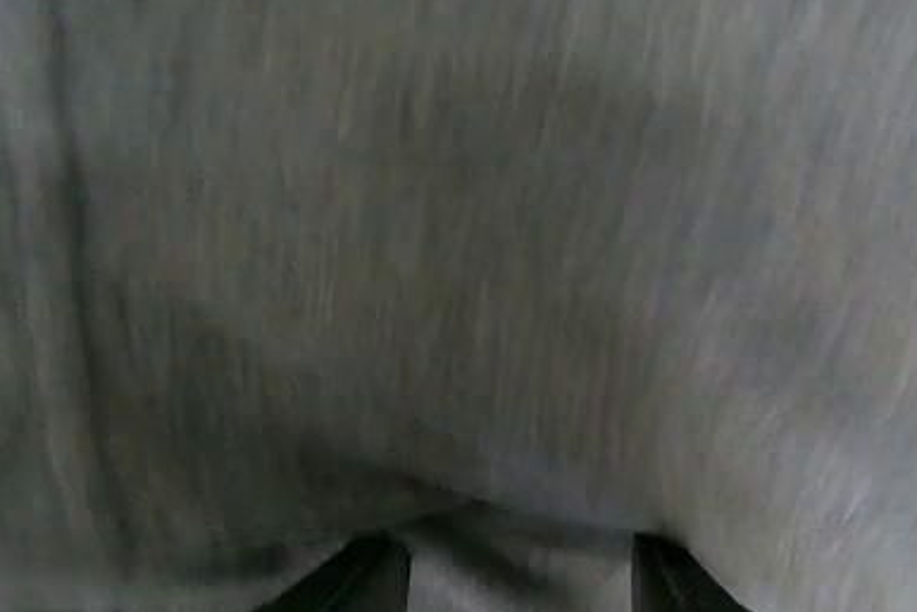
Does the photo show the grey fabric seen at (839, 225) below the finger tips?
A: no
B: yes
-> A
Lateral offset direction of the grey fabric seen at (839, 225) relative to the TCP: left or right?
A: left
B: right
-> B
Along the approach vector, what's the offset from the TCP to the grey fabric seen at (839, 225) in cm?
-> 1.3 cm
